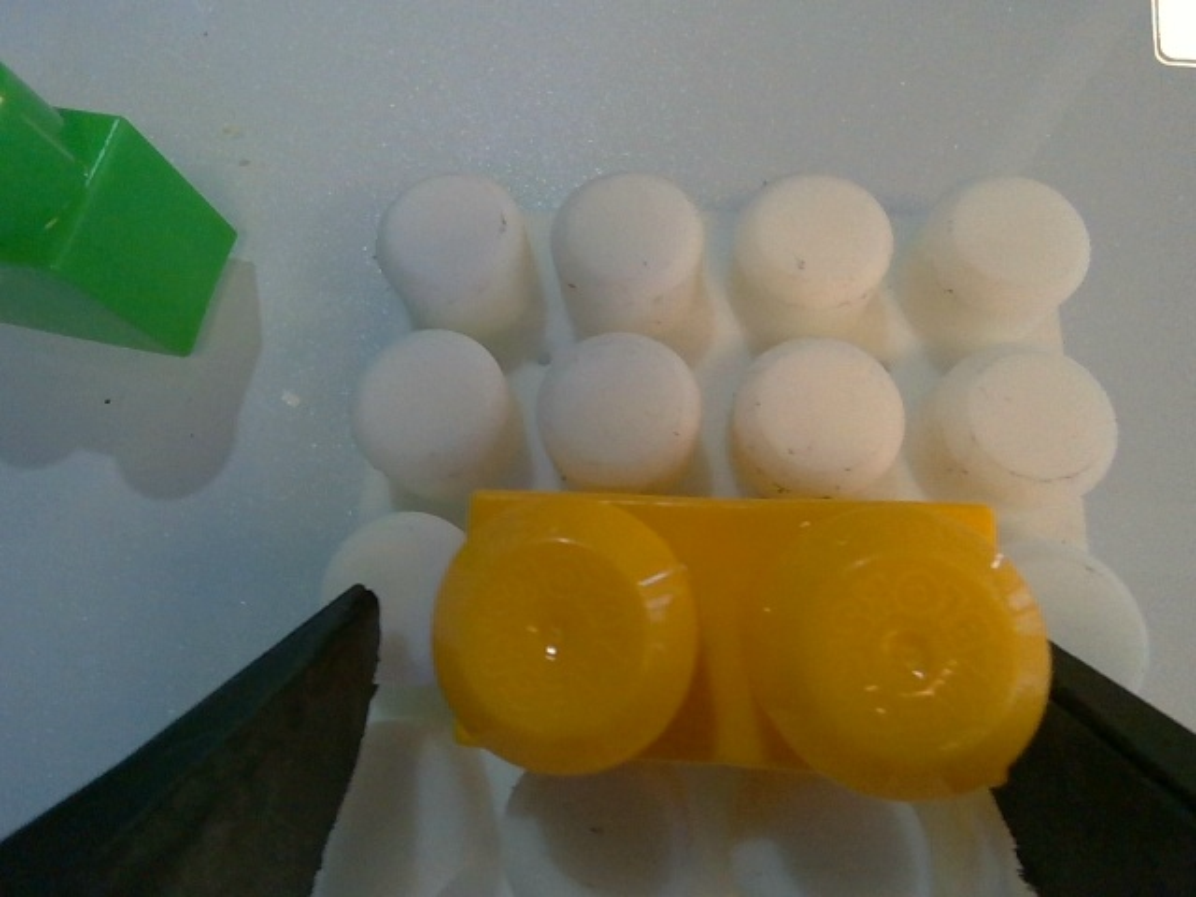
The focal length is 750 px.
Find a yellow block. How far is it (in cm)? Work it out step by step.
Location: (856, 643)
Opposite edges: (433, 634), (1046, 656)
Size in the image = √((1046 − 433)² + (656 − 634)²) = 613 px
Actual size ≈ 5.8 cm
Distance from the camera = focal length × actual size / size in the image = 750 × 5.8 / 613 = 7.1 cm
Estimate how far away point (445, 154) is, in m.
0.170
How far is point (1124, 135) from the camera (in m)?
0.158
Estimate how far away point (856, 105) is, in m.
0.165
